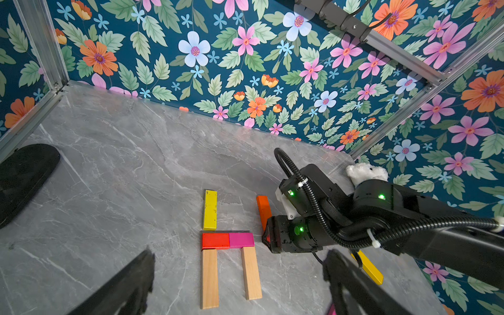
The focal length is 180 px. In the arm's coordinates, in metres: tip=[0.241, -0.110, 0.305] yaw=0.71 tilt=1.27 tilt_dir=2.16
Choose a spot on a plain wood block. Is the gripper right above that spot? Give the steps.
Plain wood block: at (249, 258)
Spot straight below the gripper: below the picture
Error right in the picture ≈ 0.130 m
Error up in the picture ≈ 0.093 m
Picture right, in the arm's axes = (cos(yaw), sin(yaw)) = (cos(0.71), sin(0.71)) = (0.758, 0.652)
Picture up, in the arm's axes = (-sin(yaw), cos(yaw)) = (-0.652, 0.758)
Move = error right × picture right + error up × picture up = 0.130 × (0.758, 0.652) + 0.093 × (-0.652, 0.758) = (0.038, 0.155) m
New position = tip + move = (0.241, -0.110) + (0.038, 0.155) = (0.279, 0.045) m
Length of the move = √(0.038² + 0.155²) = 0.160 m
Lined up (within 0.02 m)? 0.160 ≥ 0.02, so no
